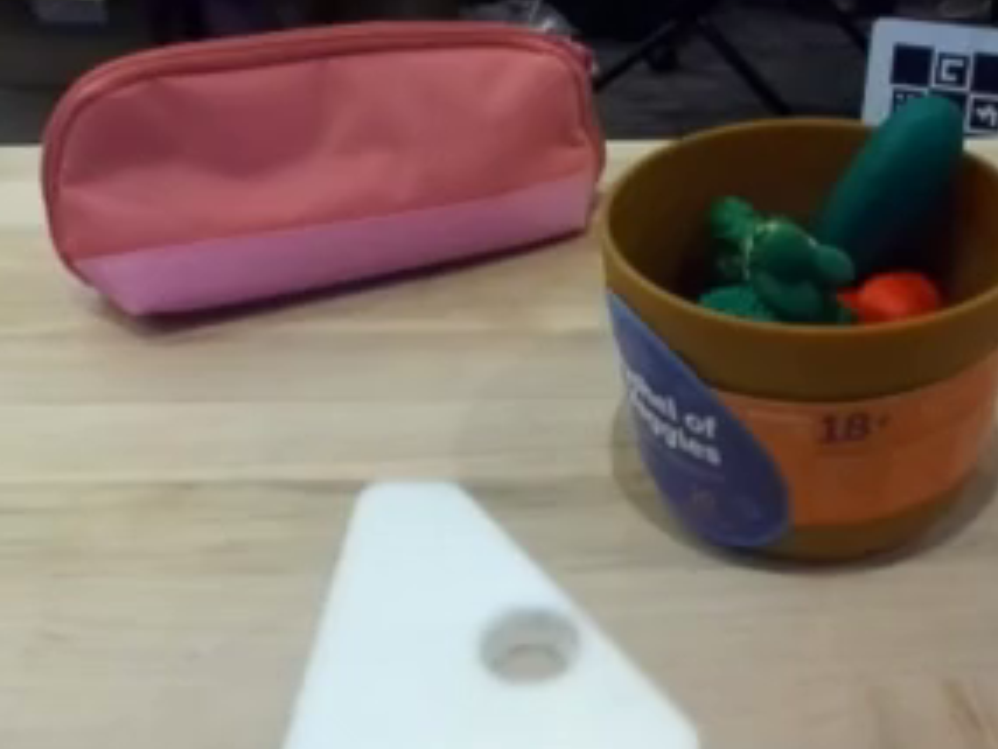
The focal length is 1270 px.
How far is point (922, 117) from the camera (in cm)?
42.5
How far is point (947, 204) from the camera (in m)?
0.448
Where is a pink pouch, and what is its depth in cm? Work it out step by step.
Location: (323, 152)
Edges: (46, 203), (595, 111)
Span in the image = √((595 − 46)² + (203 − 111)²) = 557 px
Actual span ≈ 23.3 cm
Depth = focal length × actual span ÷ span in the image = 1270 × 23.3 ÷ 557 = 53.1 cm
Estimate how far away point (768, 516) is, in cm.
39.8
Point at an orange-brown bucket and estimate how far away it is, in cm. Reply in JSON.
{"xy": [810, 344], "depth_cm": 35.5}
